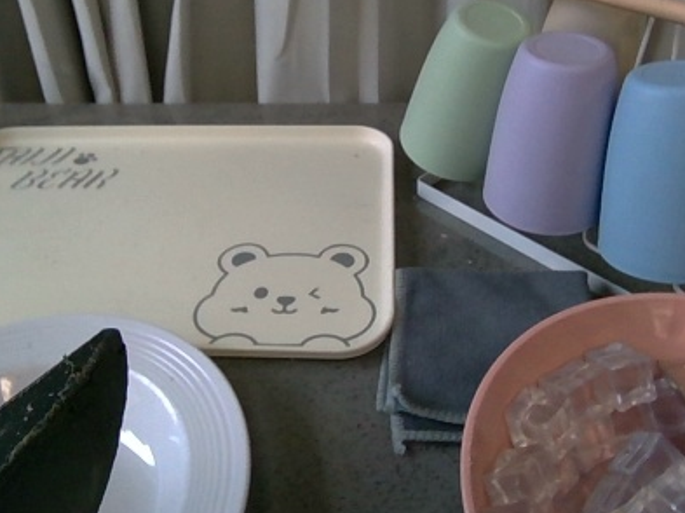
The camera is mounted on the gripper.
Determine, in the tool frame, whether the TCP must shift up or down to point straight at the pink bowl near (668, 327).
down

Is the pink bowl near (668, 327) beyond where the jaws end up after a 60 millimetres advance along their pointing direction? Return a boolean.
true

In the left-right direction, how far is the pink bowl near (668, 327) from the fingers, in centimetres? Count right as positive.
+12.8

